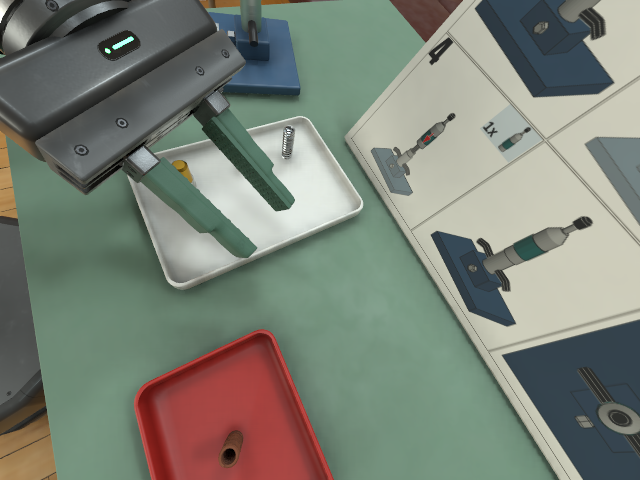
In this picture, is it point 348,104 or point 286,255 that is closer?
point 286,255

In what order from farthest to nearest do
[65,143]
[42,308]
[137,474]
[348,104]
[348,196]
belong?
[348,104] → [348,196] → [42,308] → [137,474] → [65,143]

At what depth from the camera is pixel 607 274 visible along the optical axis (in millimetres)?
198

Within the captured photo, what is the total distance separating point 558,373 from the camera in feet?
0.728

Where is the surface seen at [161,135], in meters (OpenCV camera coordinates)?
(-0.093, -0.062, 0.160)

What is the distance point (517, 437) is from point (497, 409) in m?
0.026

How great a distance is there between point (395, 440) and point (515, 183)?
0.234 metres

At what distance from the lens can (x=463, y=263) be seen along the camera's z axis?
0.261 metres

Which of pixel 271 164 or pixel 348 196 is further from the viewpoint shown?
pixel 348 196

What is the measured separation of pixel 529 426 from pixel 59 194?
471 millimetres

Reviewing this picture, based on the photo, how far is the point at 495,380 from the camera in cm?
25.7

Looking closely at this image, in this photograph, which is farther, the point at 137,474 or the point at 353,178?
the point at 353,178

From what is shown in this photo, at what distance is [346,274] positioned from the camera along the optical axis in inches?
10.68

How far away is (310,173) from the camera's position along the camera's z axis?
308 millimetres

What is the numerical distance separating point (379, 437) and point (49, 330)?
0.271m

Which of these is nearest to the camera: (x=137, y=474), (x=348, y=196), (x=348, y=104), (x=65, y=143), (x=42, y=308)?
(x=65, y=143)

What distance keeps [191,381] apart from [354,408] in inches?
5.19

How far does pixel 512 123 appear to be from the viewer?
225 mm

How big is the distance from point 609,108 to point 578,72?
34 mm

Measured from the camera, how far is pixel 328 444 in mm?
212

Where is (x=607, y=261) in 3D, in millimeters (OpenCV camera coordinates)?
(208, 16, 197)

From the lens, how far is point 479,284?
0.833 ft

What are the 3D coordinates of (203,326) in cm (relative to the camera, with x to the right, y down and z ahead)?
(-9.8, 7.3, 22.9)
